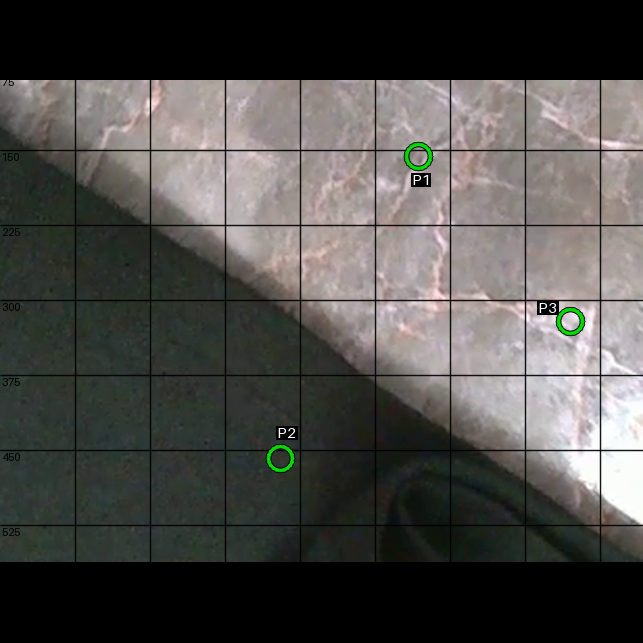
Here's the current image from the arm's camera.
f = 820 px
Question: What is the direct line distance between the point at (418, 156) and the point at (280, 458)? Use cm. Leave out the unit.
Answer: 5.6

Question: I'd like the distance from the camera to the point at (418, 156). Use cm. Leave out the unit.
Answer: 11.8

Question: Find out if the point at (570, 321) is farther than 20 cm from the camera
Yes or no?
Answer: no

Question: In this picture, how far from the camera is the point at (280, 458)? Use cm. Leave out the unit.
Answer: 14.0

